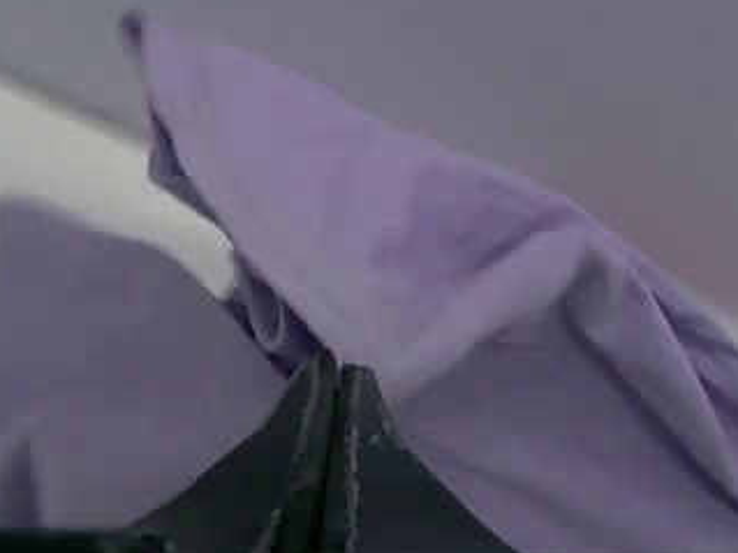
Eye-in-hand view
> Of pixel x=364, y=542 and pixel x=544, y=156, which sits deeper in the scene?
pixel x=544, y=156
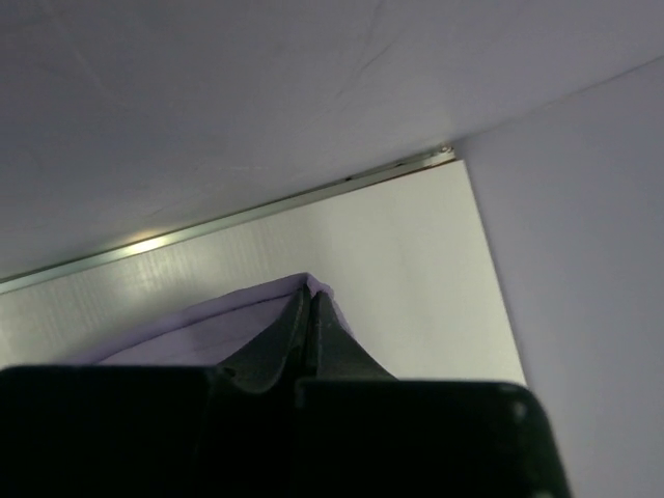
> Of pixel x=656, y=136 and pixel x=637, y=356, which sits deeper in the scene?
pixel x=637, y=356
